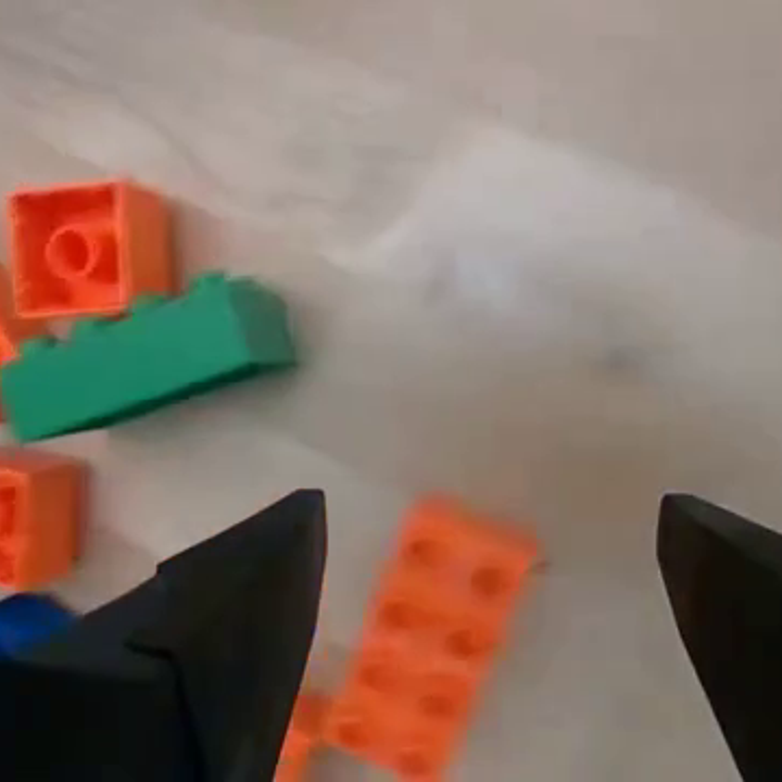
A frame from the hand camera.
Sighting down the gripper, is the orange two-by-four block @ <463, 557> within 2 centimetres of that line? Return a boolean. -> False
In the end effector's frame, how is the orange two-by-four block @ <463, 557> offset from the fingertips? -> Left 0.5 centimetres, down 3.7 centimetres and forward 4.4 centimetres.
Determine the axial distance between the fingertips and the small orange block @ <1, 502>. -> 6.3 centimetres.
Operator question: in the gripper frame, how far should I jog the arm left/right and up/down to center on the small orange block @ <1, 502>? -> Left 12.4 centimetres and down 3.4 centimetres.
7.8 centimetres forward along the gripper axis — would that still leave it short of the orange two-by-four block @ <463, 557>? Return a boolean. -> False
